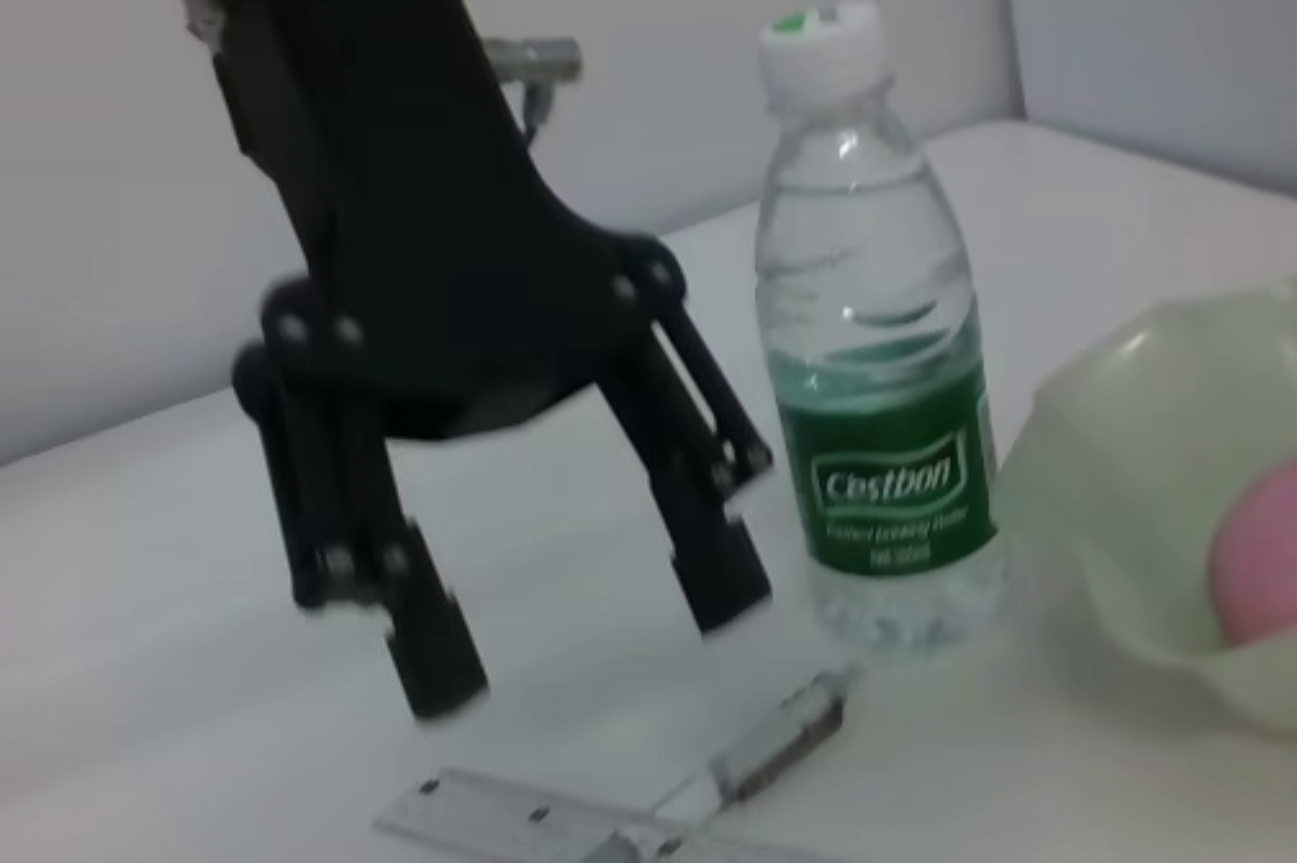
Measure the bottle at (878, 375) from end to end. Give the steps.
True size ≈ 17.8 cm
Edge pixels: (810, 8), (929, 645)
Size in pixels = √((929 - 810)² + (645 - 8)²) = 648 px
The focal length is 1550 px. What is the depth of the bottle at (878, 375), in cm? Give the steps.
Distance from the camera = focal length · true size / size in pixels = 1550 · 17.8 / 648 = 42.6 cm
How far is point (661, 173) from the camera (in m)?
0.844
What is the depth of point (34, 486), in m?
0.747
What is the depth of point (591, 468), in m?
0.617
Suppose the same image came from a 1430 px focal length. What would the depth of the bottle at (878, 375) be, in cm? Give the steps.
Distance from the camera = focal length · true size / size in pixels = 1430 · 17.8 / 648 = 39.3 cm
